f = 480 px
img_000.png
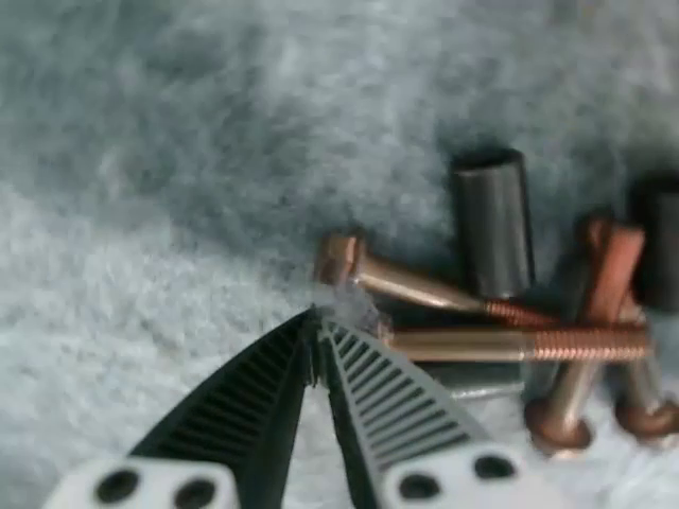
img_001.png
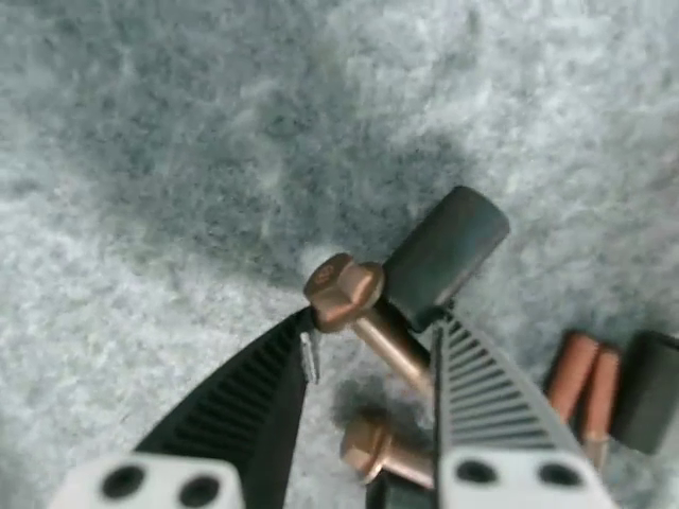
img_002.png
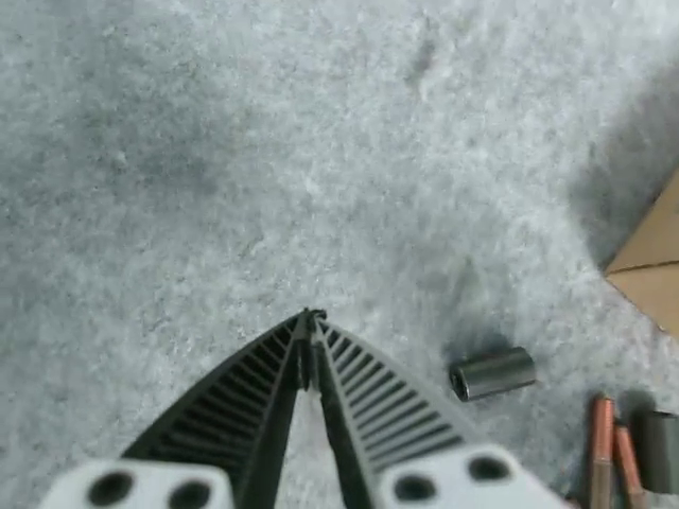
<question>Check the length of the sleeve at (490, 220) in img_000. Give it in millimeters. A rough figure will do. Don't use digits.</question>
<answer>Thirty-nine millimetres</answer>
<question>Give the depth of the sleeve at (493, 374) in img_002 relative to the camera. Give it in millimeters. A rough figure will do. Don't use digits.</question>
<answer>Two hundred three millimetres</answer>
